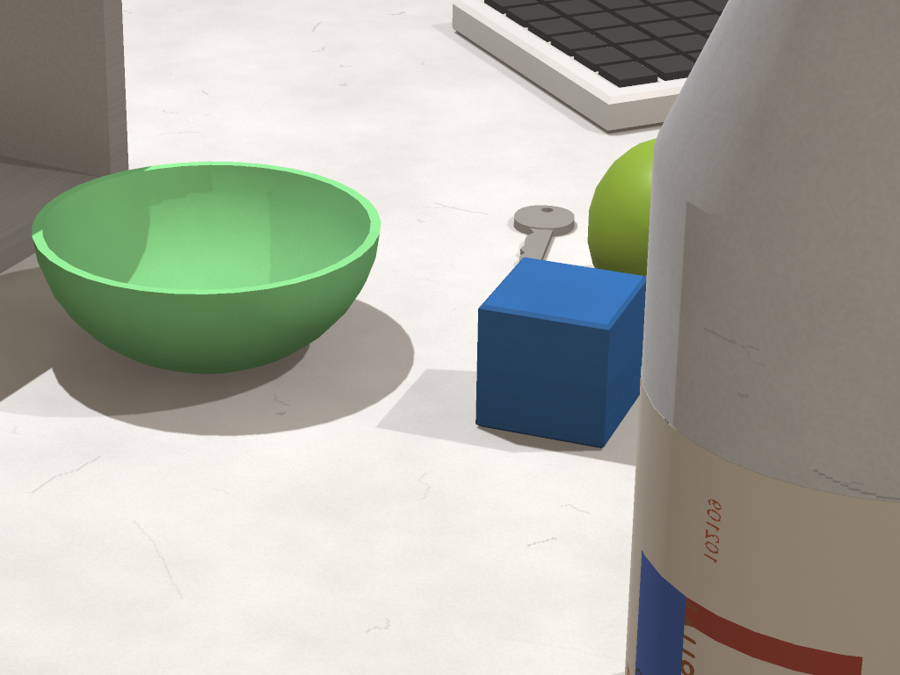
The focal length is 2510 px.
Of the two, the key at pixel (541, 228) and point (621, 600), which one is farther back? Answer: key at pixel (541, 228)
What is the true 3D distance from point (384, 236) to the bowl at pixel (206, 250)? Answer in metres. Leave out the unit. Answer: 0.07
What's the camera's distance to point (384, 236)? Answer in metres. Leave out the unit. Answer: 0.82
